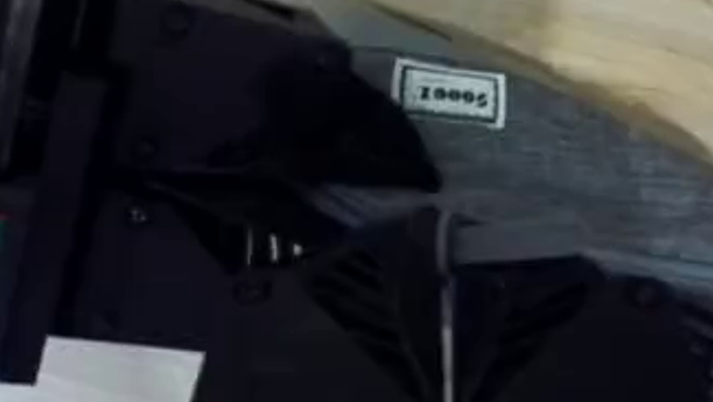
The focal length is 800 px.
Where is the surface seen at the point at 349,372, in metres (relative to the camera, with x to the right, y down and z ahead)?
(-0.001, 0.030, 0.141)

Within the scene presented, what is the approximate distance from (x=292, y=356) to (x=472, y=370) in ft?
0.108

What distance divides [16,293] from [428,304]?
3.37 inches

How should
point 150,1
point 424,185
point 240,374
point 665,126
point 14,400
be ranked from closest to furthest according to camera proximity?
1. point 240,374
2. point 150,1
3. point 424,185
4. point 665,126
5. point 14,400

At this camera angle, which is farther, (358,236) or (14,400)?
(14,400)

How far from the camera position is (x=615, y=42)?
11.56 inches

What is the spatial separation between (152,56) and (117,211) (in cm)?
3.7

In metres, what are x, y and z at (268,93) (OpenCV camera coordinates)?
(-0.020, -0.025, 0.188)

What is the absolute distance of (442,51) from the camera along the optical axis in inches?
11.62

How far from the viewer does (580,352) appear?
144 millimetres

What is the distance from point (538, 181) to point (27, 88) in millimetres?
140

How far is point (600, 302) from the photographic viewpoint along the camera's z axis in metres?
0.156

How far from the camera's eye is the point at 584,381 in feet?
0.453

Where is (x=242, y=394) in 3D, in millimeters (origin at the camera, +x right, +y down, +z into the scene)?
(-19, 33, 140)

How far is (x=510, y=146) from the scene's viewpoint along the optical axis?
0.798 feet

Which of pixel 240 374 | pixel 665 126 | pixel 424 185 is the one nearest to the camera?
pixel 240 374

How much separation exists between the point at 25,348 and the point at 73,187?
3.8 centimetres

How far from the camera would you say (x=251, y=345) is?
14.9cm

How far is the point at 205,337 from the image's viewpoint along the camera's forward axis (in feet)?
0.682

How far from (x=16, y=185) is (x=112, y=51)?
3.3 cm

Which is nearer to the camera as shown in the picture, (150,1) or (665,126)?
(150,1)

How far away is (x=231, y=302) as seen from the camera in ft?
0.524

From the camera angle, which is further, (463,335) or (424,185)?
(424,185)
